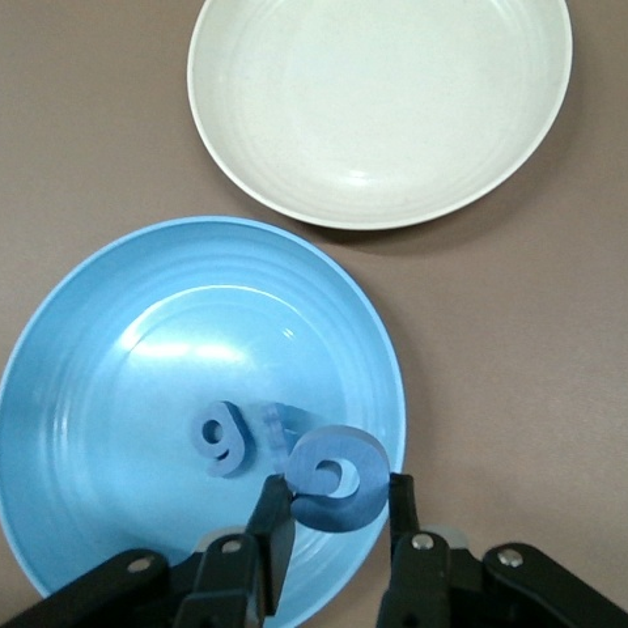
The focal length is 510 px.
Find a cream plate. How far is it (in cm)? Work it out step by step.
Location: (357, 114)
Edge pixels: (194, 114), (556, 114)
Size in pixels = 556 - 194 = 362 px
Real size ≈ 18.3 cm
Distance from the camera = focal length * real size / size in pixels = 510 * 18.3 / 362 = 25.8 cm
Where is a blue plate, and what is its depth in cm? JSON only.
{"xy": [194, 313], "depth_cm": 26.5}
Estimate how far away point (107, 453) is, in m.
0.26
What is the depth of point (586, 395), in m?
0.24
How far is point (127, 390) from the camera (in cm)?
26.1
